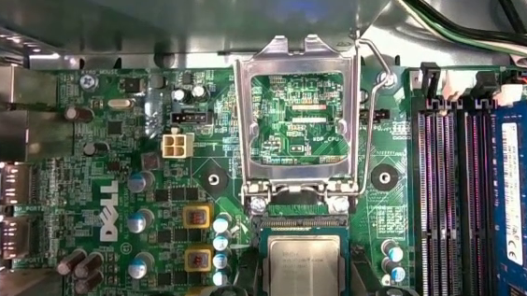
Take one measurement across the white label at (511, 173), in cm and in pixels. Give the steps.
Real size: about 5.4 cm
Edges: (509, 123), (515, 262)
Size in pixels = sqrt((515 - 509)^2 + (262 - 123)^2) = 139 px
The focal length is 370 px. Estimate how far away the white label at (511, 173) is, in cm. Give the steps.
Distance from the camera = focal length * real size / size in pixels = 370 * 5.4 / 139 = 14.4 cm
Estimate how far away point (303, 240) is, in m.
0.152
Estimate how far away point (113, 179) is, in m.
0.163
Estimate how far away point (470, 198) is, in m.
0.156
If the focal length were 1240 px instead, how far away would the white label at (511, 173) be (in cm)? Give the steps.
Distance from the camera = focal length * real size / size in pixels = 1240 * 5.4 / 139 = 48.2 cm
